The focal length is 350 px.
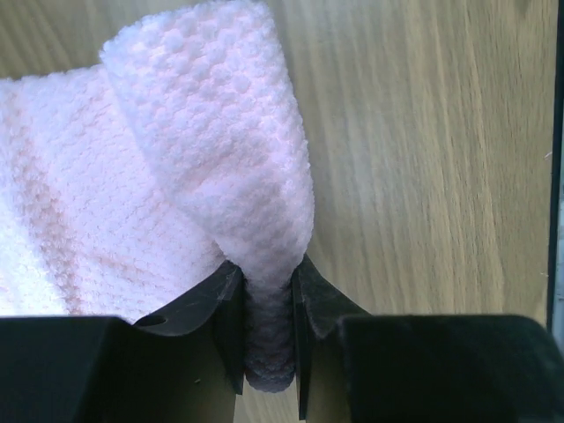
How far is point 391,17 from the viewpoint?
0.432 ft

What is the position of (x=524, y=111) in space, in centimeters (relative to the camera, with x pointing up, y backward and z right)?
(4.6, -14.8, 10.4)

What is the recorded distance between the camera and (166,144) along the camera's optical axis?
11.0 centimetres

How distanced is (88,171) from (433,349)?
0.434ft

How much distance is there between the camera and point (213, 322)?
2.85 inches

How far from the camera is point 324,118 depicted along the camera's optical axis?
0.14m

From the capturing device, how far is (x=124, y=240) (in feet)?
0.44

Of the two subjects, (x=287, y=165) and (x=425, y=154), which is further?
(x=425, y=154)

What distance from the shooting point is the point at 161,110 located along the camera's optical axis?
0.11m

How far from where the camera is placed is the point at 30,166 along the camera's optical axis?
5.04 inches

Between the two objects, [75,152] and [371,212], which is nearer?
[75,152]

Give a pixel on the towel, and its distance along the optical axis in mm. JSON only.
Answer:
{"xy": [212, 132], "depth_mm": 108}

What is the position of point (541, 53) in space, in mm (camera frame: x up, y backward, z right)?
(67, -141, 106)

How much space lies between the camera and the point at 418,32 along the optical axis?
0.440 feet

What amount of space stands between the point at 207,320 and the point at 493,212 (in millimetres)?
147

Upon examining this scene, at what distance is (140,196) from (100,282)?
0.04m

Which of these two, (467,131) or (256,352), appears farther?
(467,131)

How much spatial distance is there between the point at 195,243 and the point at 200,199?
2.5 centimetres
